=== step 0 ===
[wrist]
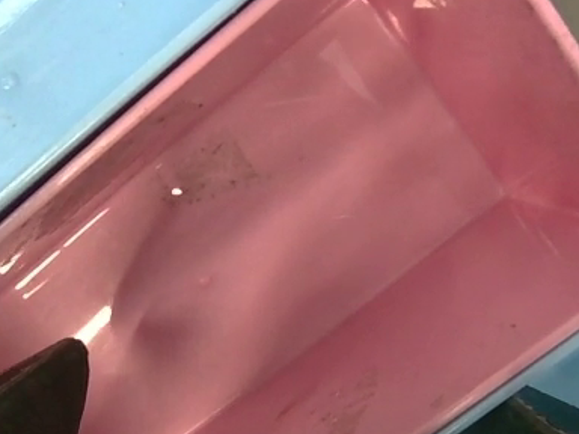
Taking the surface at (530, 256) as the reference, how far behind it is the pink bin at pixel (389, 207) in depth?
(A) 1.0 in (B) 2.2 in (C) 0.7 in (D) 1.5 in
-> D
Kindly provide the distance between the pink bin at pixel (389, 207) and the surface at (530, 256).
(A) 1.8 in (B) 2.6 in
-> A
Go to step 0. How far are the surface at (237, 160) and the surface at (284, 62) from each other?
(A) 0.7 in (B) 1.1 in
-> B
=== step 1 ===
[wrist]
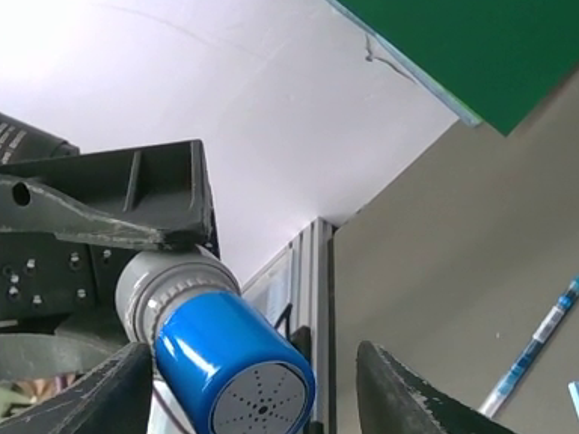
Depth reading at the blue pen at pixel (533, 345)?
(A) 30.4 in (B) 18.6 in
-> B
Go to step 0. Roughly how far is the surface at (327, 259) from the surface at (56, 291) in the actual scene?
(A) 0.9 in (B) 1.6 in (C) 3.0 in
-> C
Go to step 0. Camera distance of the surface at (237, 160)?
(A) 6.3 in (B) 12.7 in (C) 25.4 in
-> A
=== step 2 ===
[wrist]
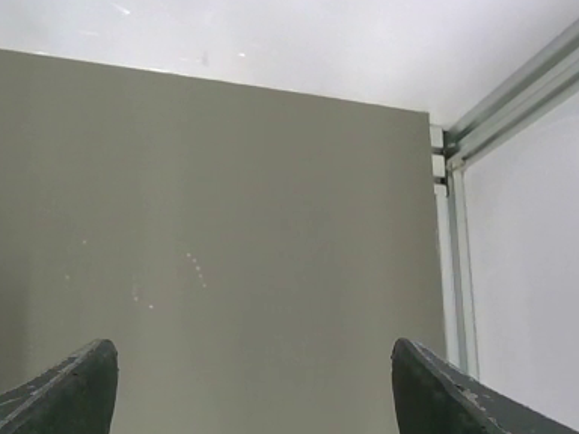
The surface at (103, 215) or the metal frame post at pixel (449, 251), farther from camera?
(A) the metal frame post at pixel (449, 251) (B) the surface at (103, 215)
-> A
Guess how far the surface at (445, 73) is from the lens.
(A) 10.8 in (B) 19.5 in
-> B
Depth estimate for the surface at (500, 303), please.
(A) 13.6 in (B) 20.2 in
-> B
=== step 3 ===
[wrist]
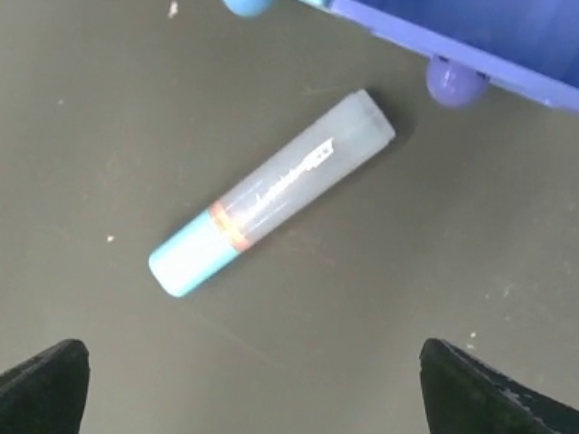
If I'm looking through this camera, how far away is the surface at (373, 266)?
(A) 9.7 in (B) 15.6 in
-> A
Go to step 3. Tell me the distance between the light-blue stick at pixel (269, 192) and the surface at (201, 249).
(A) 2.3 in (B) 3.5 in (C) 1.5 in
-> C
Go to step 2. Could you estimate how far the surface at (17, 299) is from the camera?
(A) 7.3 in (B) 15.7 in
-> B
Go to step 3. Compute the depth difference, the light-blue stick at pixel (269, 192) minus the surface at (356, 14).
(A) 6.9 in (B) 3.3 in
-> B
